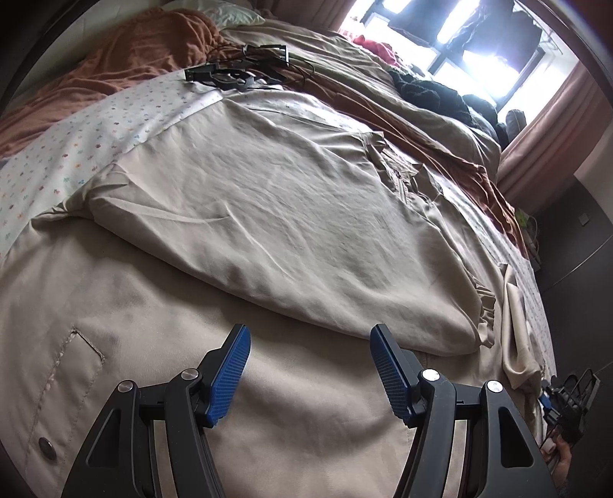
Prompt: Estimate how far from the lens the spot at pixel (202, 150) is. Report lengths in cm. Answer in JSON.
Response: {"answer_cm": 20.5}

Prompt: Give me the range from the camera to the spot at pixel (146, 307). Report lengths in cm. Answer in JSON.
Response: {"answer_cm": 11.1}

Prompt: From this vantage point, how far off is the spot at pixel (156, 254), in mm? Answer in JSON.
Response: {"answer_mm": 128}

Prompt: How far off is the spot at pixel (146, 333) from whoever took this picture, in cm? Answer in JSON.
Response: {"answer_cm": 10.1}

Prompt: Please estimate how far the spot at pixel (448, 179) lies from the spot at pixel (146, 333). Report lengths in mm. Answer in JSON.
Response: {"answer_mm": 647}

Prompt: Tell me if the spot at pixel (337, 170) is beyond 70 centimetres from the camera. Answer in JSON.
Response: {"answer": false}

